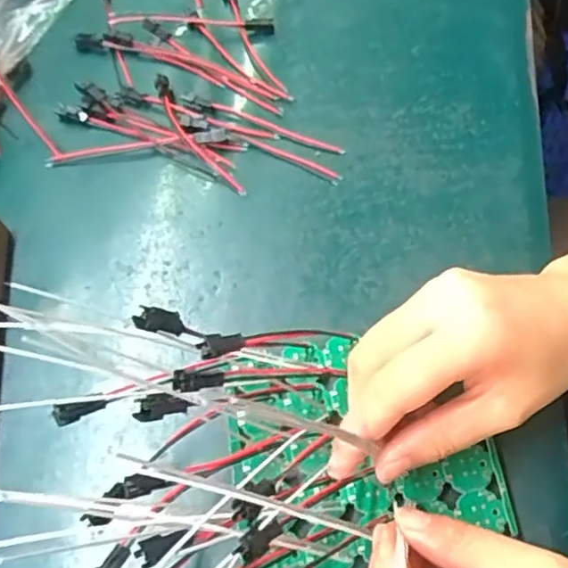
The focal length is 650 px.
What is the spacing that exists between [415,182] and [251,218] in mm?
97

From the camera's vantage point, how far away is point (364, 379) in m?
0.252

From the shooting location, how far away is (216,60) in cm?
41.9

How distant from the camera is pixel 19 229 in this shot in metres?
0.382

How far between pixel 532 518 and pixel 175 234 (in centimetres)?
23.6

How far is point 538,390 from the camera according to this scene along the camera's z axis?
245 millimetres

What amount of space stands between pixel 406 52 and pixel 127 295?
0.231 meters

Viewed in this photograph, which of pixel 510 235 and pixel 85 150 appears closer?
pixel 510 235

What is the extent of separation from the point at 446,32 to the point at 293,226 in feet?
0.576

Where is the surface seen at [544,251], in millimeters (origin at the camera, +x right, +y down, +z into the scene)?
(143, -18, 337)

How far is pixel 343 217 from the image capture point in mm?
364

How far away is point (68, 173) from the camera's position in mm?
398

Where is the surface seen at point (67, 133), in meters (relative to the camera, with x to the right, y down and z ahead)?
(-0.126, -0.089, 0.412)

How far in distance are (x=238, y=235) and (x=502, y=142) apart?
0.539 feet

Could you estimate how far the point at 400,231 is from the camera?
0.356 meters

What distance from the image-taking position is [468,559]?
226 mm

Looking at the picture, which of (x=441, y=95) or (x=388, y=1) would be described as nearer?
(x=441, y=95)

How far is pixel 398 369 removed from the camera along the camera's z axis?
24.2cm

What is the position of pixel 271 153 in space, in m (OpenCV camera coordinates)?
(-0.006, -0.077, 0.390)

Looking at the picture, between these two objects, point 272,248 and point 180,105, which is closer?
point 272,248

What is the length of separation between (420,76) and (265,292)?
0.577ft

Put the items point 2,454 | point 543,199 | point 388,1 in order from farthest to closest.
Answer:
point 388,1 > point 543,199 > point 2,454

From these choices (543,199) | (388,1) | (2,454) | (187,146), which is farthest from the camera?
(388,1)
